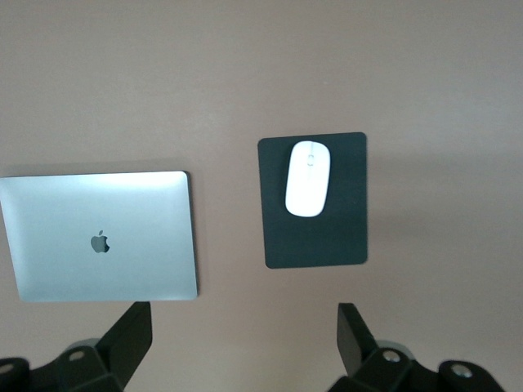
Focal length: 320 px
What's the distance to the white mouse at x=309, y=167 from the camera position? 45.7cm
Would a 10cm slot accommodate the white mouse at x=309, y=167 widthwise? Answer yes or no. yes
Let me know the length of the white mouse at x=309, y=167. 11.1cm
